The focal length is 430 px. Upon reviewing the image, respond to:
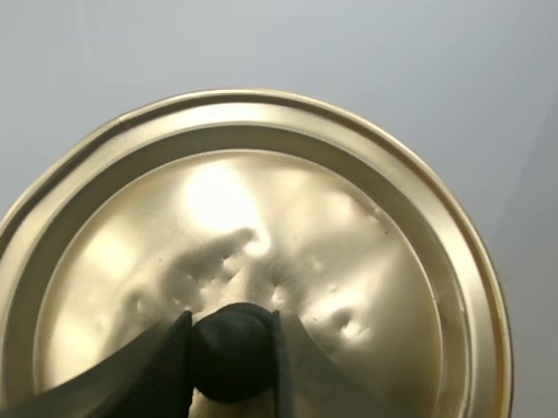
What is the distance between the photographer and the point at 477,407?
0.418 feet

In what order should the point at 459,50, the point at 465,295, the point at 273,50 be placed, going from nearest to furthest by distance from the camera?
the point at 465,295 < the point at 273,50 < the point at 459,50

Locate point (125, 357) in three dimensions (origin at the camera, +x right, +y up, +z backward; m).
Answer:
(-0.033, -0.032, -0.091)

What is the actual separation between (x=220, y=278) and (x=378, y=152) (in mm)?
69

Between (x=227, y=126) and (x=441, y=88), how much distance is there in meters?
0.365

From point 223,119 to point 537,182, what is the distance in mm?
465

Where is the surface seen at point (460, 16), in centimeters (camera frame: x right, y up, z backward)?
(18.9, 20.0, -44.6)

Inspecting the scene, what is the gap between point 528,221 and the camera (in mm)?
491

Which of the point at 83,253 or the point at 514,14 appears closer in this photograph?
the point at 83,253

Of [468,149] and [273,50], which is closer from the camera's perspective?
[273,50]

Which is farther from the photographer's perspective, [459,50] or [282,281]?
[459,50]

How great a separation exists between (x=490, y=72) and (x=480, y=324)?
41.0 cm

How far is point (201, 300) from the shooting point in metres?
0.144

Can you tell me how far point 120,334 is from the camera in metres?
0.142

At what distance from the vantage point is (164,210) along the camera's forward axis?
0.150m

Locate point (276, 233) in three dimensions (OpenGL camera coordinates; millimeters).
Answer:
(-1, -9, -148)

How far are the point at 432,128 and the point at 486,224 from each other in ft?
0.421

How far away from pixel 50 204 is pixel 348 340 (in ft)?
0.360

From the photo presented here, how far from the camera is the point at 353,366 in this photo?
0.454ft

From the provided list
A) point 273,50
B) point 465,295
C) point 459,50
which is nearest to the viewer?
point 465,295

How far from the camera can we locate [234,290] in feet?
0.475

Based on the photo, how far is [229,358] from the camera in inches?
4.49

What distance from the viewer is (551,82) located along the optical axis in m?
0.481
